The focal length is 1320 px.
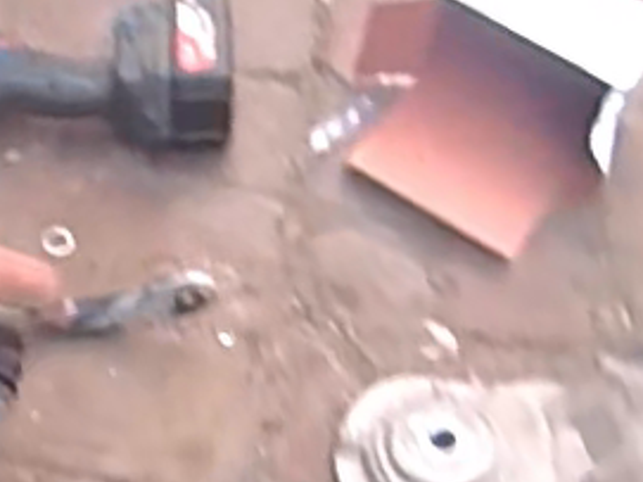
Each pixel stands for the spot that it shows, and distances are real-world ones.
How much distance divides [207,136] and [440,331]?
209 mm

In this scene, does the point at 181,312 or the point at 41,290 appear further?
the point at 181,312

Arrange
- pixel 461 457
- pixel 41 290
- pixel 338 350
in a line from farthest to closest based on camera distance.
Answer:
pixel 338 350 > pixel 461 457 > pixel 41 290

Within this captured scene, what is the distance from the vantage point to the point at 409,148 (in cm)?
94.5

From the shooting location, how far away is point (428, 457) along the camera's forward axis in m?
0.79

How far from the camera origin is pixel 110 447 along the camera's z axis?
0.79 m

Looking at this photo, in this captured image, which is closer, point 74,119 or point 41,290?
point 41,290

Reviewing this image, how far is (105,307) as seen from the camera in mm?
830

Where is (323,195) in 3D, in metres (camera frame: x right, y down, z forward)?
(0.001, -0.032, 0.940)

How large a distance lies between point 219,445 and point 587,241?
0.30 metres

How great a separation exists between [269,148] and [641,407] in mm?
322

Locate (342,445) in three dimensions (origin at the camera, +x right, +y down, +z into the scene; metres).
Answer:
(0.012, 0.122, 0.801)

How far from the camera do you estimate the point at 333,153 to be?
3.147ft

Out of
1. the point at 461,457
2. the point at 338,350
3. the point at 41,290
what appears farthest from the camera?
the point at 338,350

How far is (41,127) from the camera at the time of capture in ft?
3.07

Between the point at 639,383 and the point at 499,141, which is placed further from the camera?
the point at 499,141

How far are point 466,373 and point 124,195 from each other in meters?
0.26

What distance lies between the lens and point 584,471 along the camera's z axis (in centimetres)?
78.1

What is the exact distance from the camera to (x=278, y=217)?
925mm

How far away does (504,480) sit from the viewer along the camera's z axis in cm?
78.2

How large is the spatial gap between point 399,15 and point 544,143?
0.14 meters

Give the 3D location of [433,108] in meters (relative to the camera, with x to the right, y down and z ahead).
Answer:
(0.077, -0.093, 0.945)

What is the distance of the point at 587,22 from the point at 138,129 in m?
0.31
